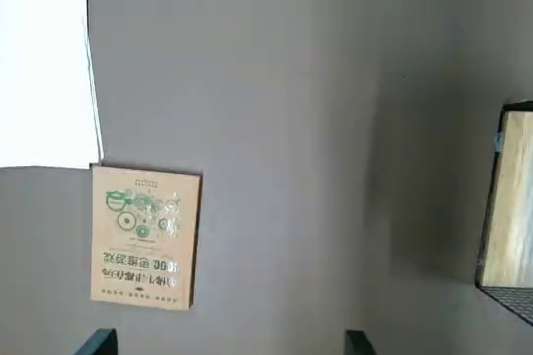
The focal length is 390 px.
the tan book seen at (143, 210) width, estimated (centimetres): 17.3
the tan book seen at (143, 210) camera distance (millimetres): 625
